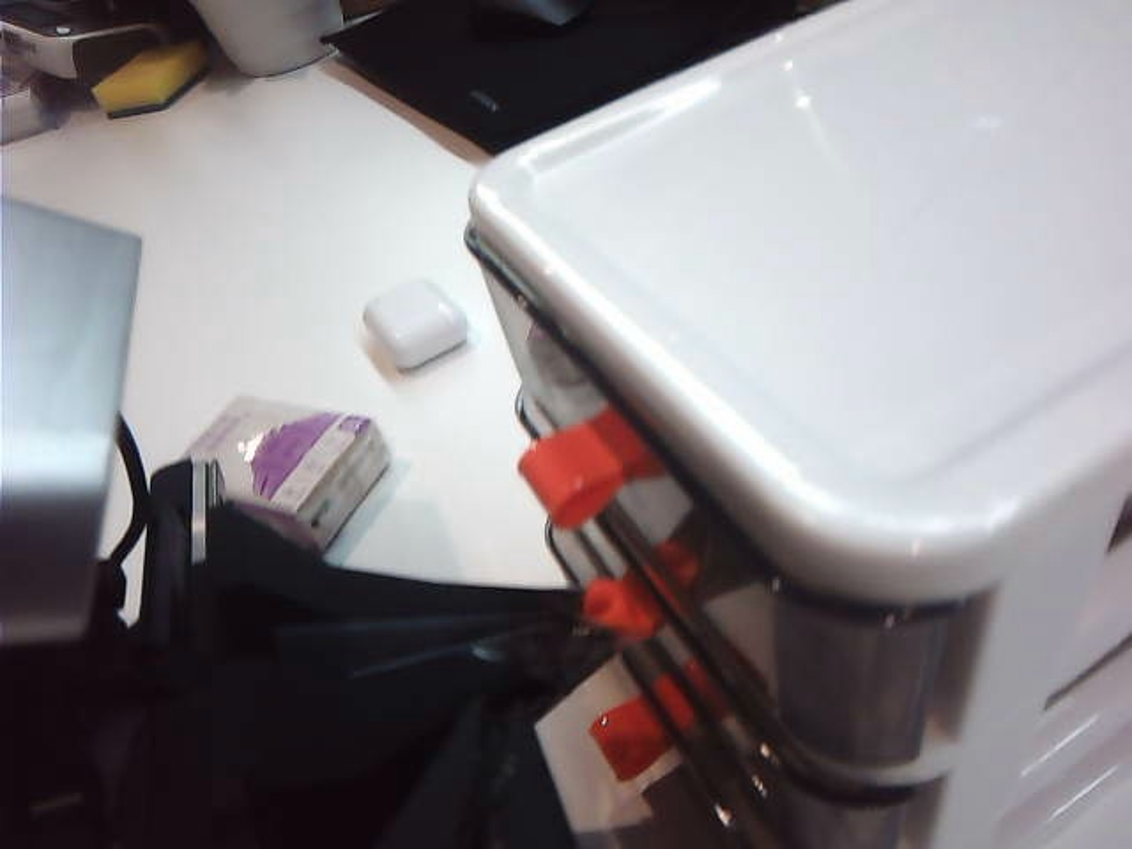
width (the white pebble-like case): 4 cm.
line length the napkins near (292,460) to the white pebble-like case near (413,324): 10 cm.
